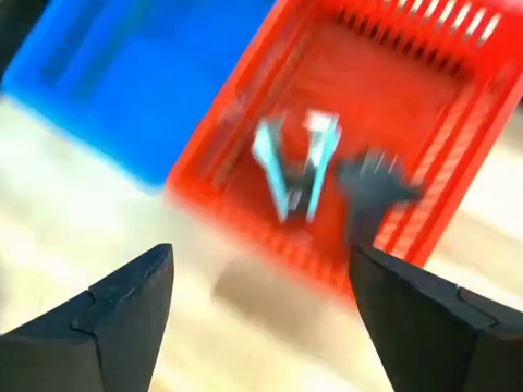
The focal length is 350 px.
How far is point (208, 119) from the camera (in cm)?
16.2
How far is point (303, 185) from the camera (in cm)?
19.6
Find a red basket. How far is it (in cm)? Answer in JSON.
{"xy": [416, 65], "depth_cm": 20.4}
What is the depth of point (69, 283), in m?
0.225
